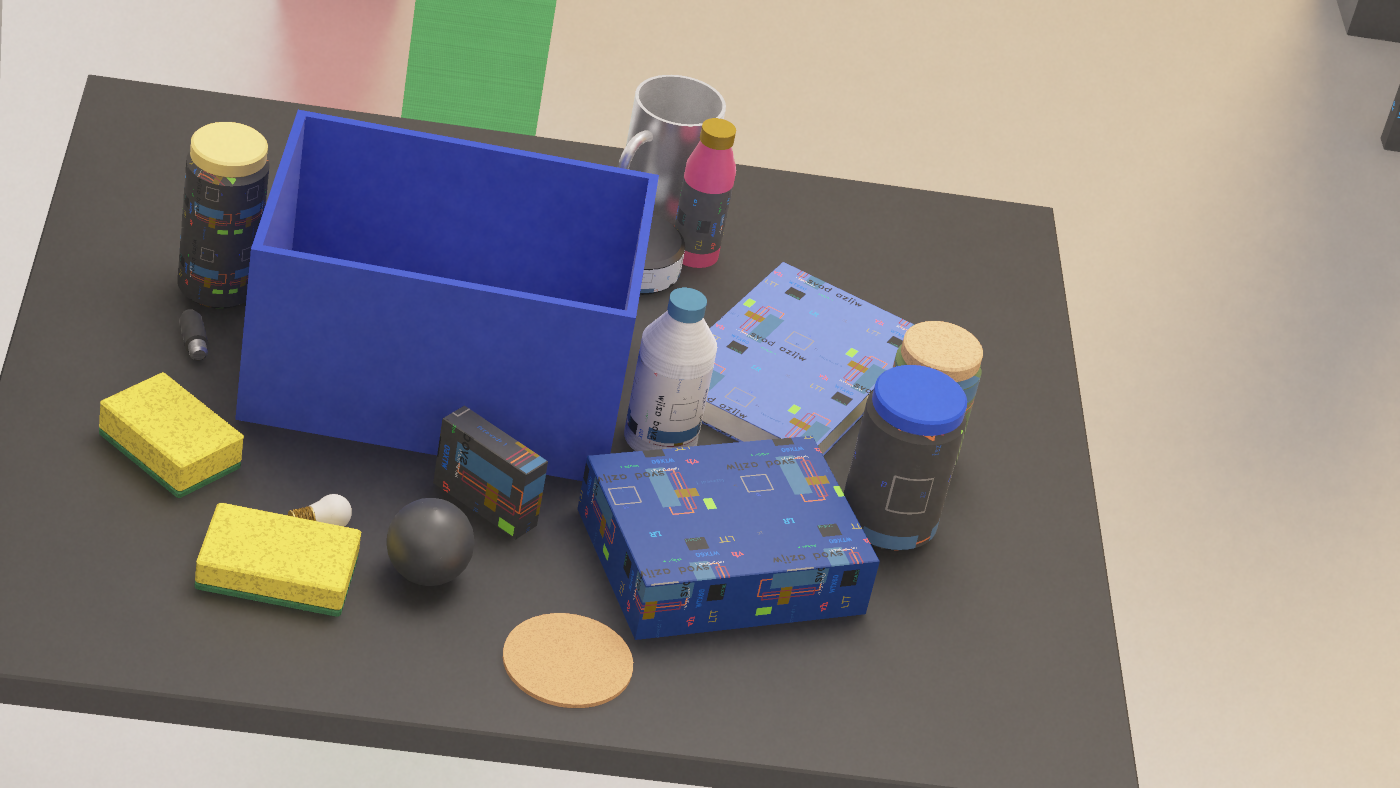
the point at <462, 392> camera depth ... 2.46 metres
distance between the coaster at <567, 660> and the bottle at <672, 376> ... 0.27 metres
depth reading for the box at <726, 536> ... 2.39 metres
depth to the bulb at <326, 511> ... 2.39 metres
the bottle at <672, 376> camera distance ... 2.49 metres
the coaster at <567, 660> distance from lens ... 2.33 metres
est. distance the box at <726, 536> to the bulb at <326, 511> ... 0.31 metres
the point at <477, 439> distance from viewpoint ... 2.42 metres
